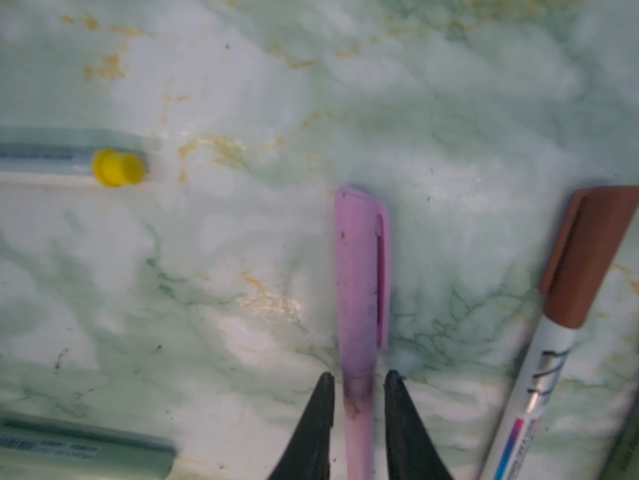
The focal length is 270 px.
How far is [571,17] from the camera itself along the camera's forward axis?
0.061 m

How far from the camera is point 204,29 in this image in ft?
0.255

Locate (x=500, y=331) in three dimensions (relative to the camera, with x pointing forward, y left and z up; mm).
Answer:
(88, -64, -30)

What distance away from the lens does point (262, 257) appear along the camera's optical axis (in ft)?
0.311

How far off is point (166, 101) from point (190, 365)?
0.089 meters

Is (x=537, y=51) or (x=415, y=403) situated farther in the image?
(x=415, y=403)

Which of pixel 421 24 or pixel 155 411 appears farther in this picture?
pixel 155 411

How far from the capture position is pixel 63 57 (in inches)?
3.42

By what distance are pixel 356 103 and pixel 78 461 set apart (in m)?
0.170

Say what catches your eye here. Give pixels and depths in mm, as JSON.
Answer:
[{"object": "pink pen", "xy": [361, 271], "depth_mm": 80}, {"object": "brown cap", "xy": [587, 257], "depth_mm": 69}]

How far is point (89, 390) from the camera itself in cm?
12.5

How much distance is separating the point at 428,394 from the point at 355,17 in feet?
0.393

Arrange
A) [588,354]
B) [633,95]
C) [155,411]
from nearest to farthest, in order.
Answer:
[633,95] < [588,354] < [155,411]

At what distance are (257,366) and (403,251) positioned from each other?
2.76 inches

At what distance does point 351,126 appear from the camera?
0.078 meters

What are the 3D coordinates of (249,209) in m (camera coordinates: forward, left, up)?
(0.091, 0.022, 0.009)

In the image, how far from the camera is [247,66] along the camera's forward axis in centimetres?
7.9

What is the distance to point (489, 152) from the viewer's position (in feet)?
0.241
